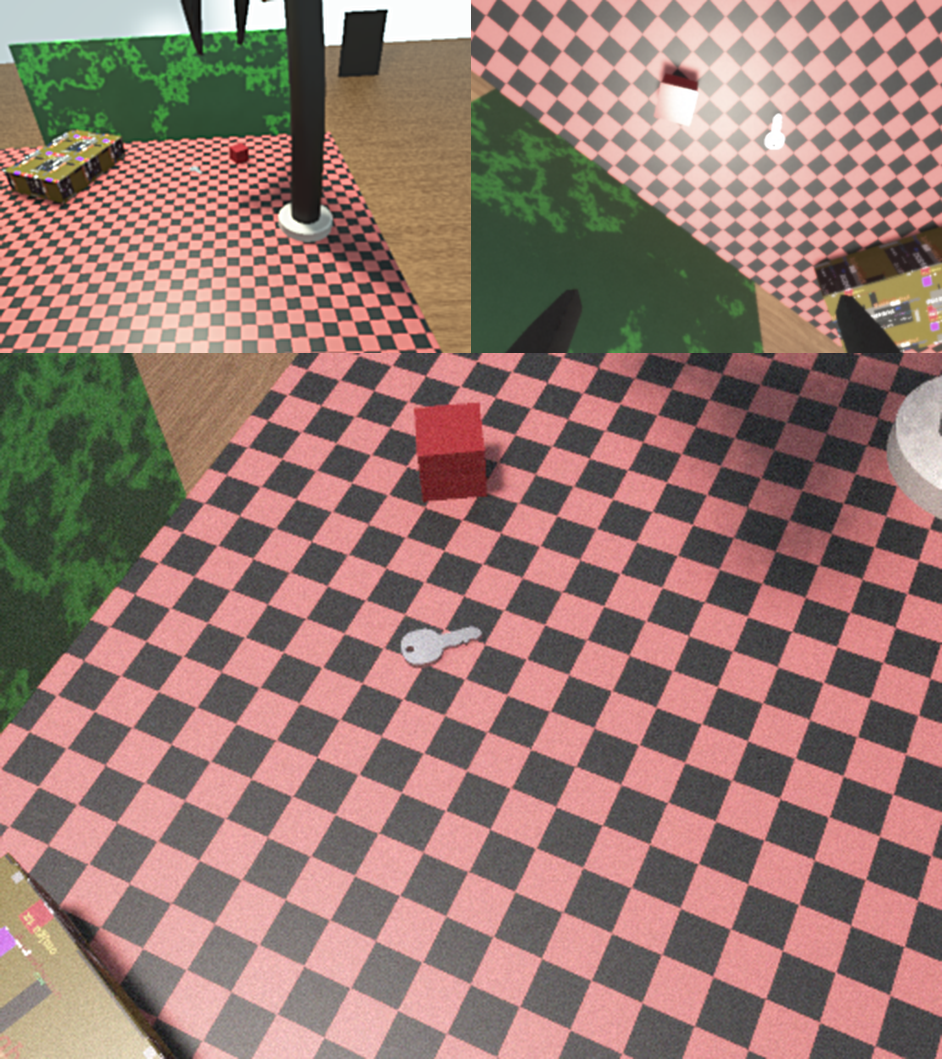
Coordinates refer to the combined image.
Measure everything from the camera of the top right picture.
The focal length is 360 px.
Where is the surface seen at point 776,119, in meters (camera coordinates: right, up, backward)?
(0.071, 0.056, -0.360)

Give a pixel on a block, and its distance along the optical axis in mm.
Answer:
(676, 99), 322 mm

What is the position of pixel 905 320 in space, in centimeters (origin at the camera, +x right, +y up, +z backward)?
(24.5, -17.9, -43.6)

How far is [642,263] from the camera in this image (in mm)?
890

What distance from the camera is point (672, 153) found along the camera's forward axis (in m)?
0.385

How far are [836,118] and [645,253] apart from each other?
677mm

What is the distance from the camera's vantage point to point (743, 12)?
1.034 feet

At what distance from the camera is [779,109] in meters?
0.358

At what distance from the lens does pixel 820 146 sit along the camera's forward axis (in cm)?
37.7

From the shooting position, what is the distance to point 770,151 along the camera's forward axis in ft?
1.252

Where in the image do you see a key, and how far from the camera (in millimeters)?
[775,134], 368 millimeters

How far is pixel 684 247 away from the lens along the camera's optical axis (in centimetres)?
106.6

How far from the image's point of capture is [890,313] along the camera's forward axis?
430mm

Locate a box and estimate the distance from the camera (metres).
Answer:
[926, 284], 0.404 metres
